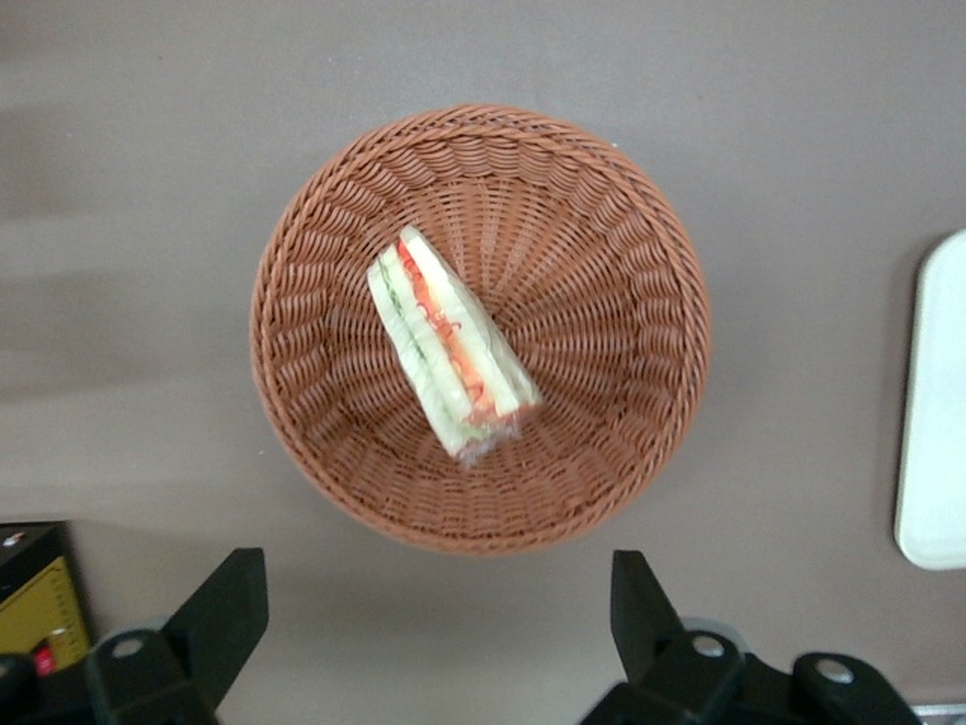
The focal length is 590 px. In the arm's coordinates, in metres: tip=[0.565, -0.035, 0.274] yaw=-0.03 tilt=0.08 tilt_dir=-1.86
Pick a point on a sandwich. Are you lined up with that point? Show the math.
Sandwich: at (449, 348)
Where the gripper would land: (468, 401)
Error right in the picture ≈ -0.011 m
Error up in the picture ≈ 0.024 m
Picture right, in the arm's axes = (cos(yaw), sin(yaw)) = (cos(-0.03), sin(-0.03)) = (1.000, -0.030)
Picture up, in the arm's axes = (-sin(yaw), cos(yaw)) = (0.030, 1.000)
Move = error right * picture right + error up * picture up = -0.011 * (1.000, -0.030) + 0.024 * (0.030, 1.000) = (-0.010, 0.024) m
Target = tip + move = (0.565, -0.035) + (-0.010, 0.024) = (0.555, -0.011) m
Distance to move = sqrt((-0.010)^2 + 0.024^2) = 0.026 m
Lined up (within 0.02 m)? 0.026 >= 0.02, so no
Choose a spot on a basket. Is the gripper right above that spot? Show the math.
Basket: at (604, 227)
Where the gripper would land: (468, 401)
Error right in the picture ≈ 0.087 m
Error up in the picture ≈ 0.088 m
Picture right, in the arm's axes = (cos(yaw), sin(yaw)) = (cos(-0.03), sin(-0.03)) = (1.000, -0.030)
Picture up, in the arm's axes = (-sin(yaw), cos(yaw)) = (0.030, 1.000)
Move = error right * picture right + error up * picture up = 0.087 * (1.000, -0.030) + 0.088 * (0.030, 1.000) = (0.090, 0.085) m
Target = tip + move = (0.565, -0.035) + (0.090, 0.085) = (0.655, 0.050) m
Distance to move = sqrt(0.090^2 + 0.085^2) = 0.124 m
Lined up (within 0.02 m)? 0.124 >= 0.02, so no
